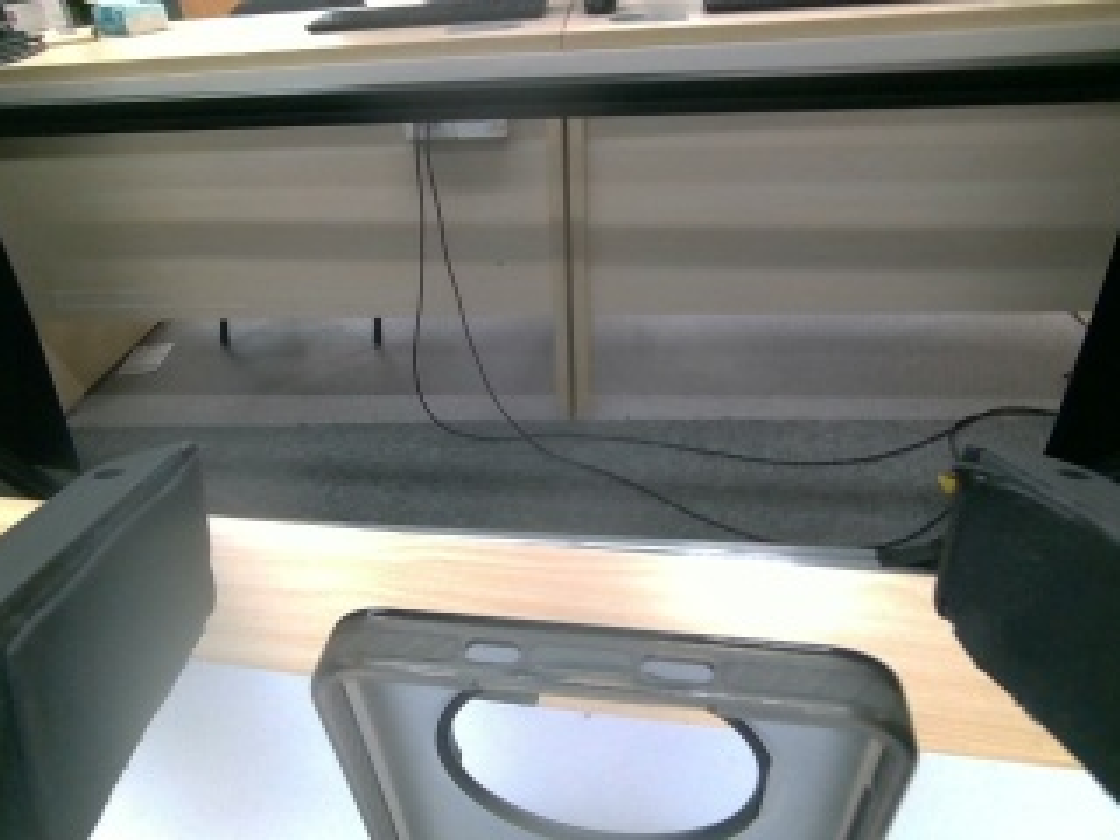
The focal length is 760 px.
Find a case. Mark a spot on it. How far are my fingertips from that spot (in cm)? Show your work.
Where the fingertips would meet: at (562, 462), depth ≈ 11.2 cm
Case: at (806, 701), depth ≈ 9.3 cm
Forward = object depth - fingertip depth = 9.3 - 11.2 = -1.9 cm
Right of the fingertips ≈ 2.9 cm
Down from the fingertips ≈ 2.8 cm
Distance = √(forward² + right² + down²) = √((-1.9)² + 2.9² + 2.8²) = 4.5 cm
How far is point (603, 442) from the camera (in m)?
1.56
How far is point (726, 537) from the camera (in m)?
1.33
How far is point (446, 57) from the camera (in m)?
1.09
